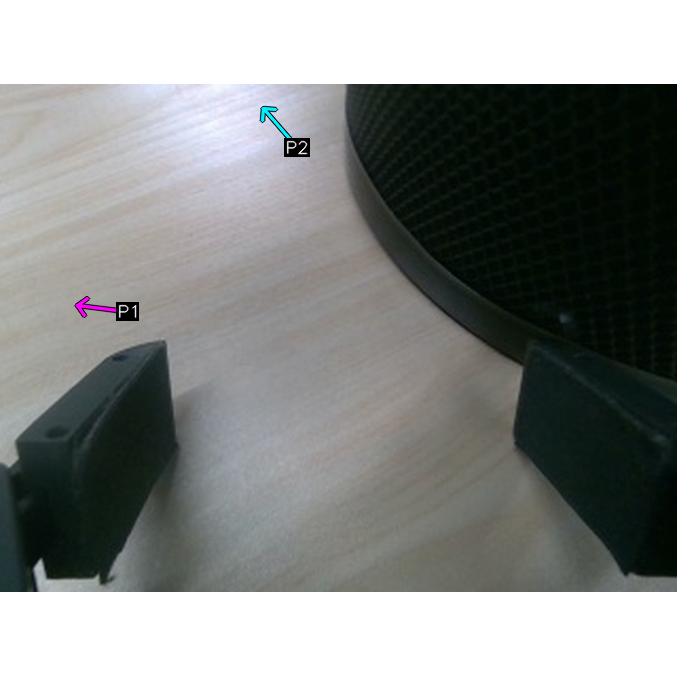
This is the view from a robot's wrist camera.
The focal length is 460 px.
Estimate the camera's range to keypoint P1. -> ~4.8 inches
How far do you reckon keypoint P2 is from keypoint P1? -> ~4.0 inches
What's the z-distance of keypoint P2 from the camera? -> ~6.7 inches
